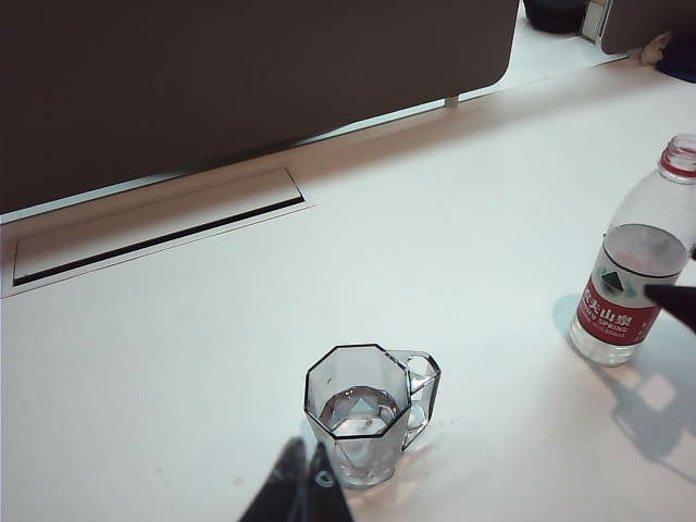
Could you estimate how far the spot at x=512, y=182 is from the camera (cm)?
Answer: About 70 centimeters.
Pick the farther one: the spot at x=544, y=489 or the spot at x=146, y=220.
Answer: The spot at x=146, y=220.
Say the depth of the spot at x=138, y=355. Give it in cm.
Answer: It's roughly 52 centimeters from the lens.
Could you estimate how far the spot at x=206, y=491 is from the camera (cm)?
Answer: Close to 42 centimeters.
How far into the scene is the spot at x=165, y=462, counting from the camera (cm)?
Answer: It's roughly 44 centimeters from the lens.
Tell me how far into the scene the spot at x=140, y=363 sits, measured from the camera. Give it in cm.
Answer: About 51 centimeters.
